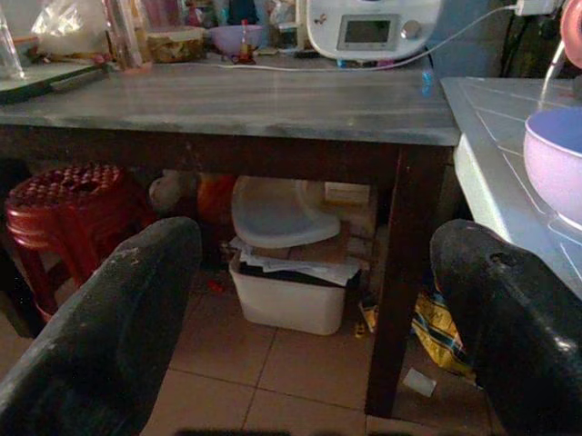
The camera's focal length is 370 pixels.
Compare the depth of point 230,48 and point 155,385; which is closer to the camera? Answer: point 155,385
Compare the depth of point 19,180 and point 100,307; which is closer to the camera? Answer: point 100,307
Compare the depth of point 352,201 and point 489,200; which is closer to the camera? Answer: point 489,200
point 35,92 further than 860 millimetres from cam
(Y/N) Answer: N.
